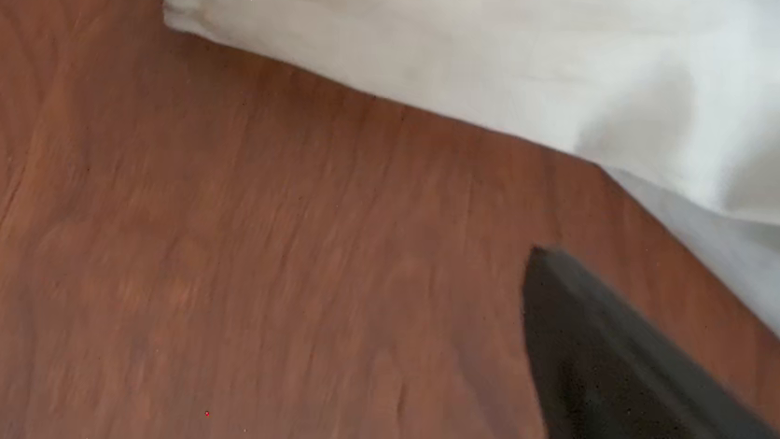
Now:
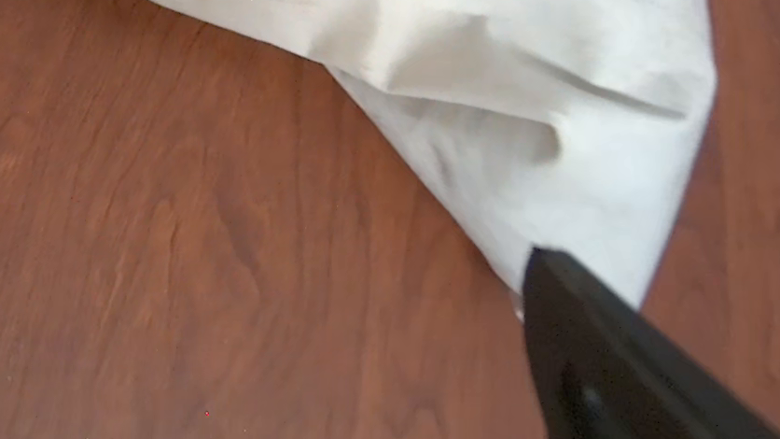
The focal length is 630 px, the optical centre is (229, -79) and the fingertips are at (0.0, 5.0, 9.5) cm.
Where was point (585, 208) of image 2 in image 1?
out of view
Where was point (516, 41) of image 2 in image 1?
out of view
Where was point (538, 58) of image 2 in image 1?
out of view
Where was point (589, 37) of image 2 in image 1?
out of view
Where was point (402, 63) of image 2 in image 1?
[743, 170]
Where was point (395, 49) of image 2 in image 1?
[726, 146]
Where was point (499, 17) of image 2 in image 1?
out of view
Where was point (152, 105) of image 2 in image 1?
[353, 215]
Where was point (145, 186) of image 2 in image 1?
[355, 329]
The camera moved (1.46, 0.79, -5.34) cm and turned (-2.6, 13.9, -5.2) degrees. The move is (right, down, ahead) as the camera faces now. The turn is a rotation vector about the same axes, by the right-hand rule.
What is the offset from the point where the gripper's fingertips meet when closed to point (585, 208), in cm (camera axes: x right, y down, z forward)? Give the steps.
Same point in image 1: out of view, so can't triangulate
Depth by eye ≈ 21.0 cm
Right of the camera ≈ 11.9 cm
Down from the camera ≈ 9.0 cm
Offset = (right, down, depth) - fingertips = (11.9, 9.0, 21.0) - (0.0, 5.0, 9.5) = (11.9, 4.0, 11.5) cm
Would the fingertips close on that exact spot? no
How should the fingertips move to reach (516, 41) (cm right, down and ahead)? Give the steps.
Same point in image 1: out of view, so can't triangulate
Depth by eye ≈ 21.8 cm
Right of the camera ≈ 10.0 cm
Down from the camera ≈ 3.9 cm
Offset = (right, down, depth) - fingertips = (10.0, 3.9, 21.8) - (0.0, 5.0, 9.5) = (10.0, -1.1, 12.3) cm
Would the fingertips close on that exact spot? no
